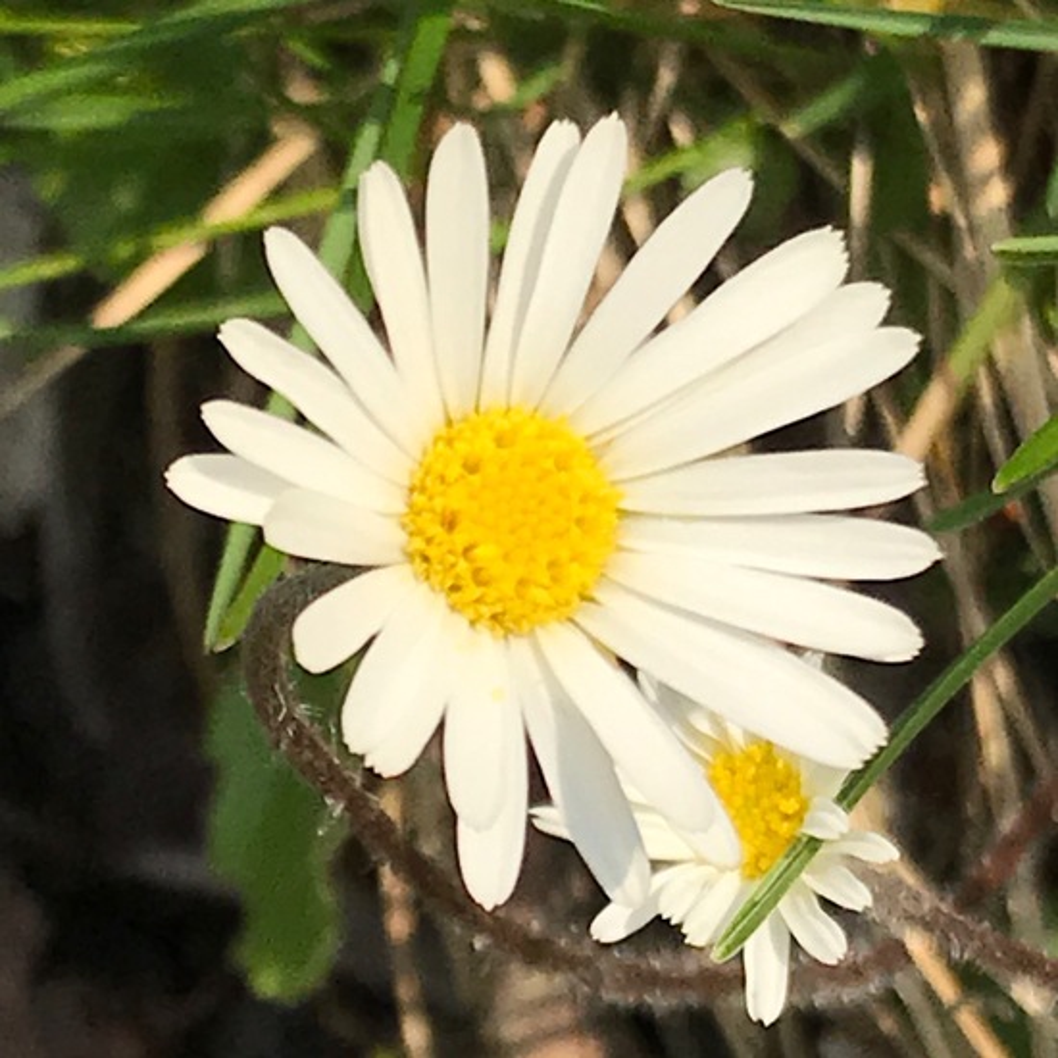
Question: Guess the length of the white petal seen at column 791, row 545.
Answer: 0.010 m

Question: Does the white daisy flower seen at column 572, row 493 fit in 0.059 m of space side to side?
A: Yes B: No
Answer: A

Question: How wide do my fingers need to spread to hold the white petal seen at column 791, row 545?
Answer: 0.002 m

